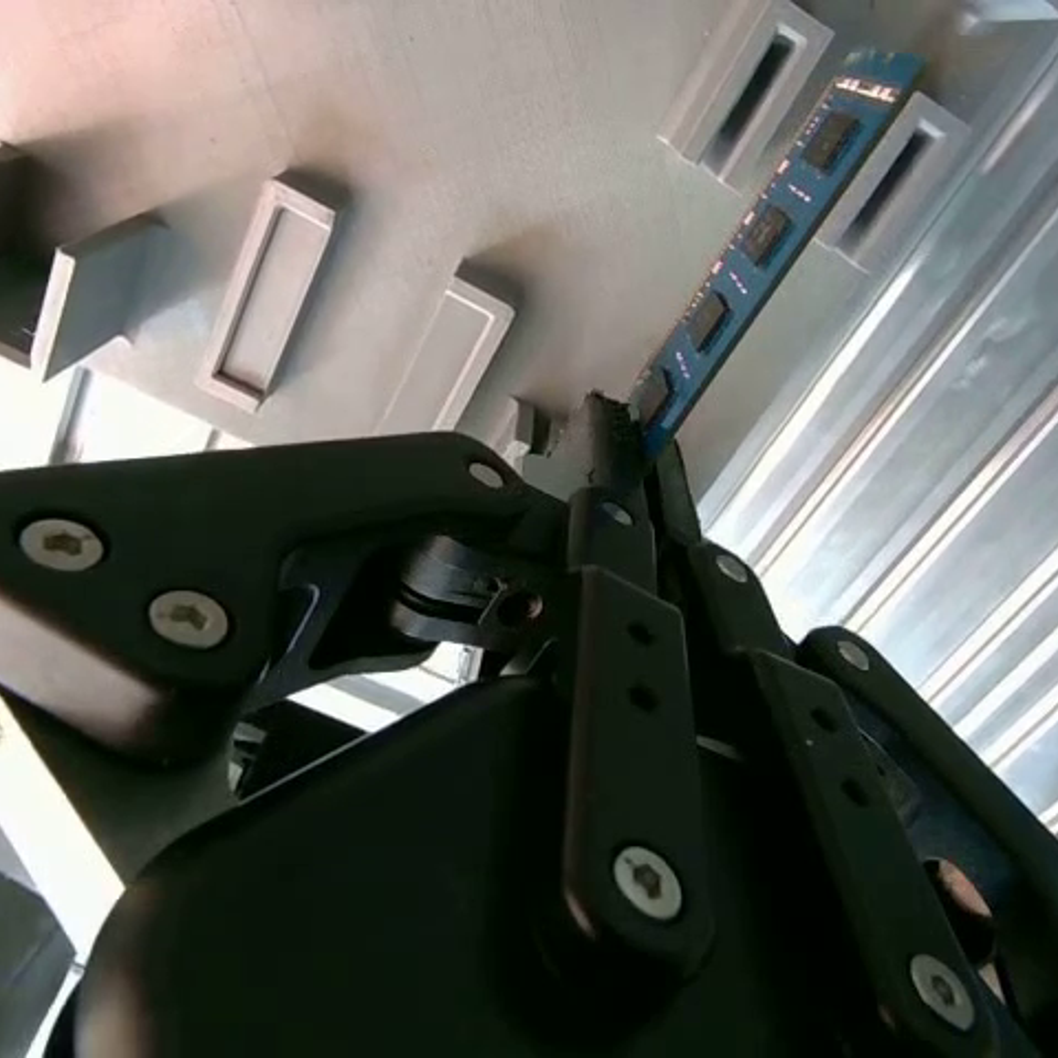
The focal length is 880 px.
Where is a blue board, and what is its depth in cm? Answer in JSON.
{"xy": [860, 100], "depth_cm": 14.1}
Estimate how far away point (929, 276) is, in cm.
22.4
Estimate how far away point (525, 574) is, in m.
0.114
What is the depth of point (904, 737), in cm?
11.1
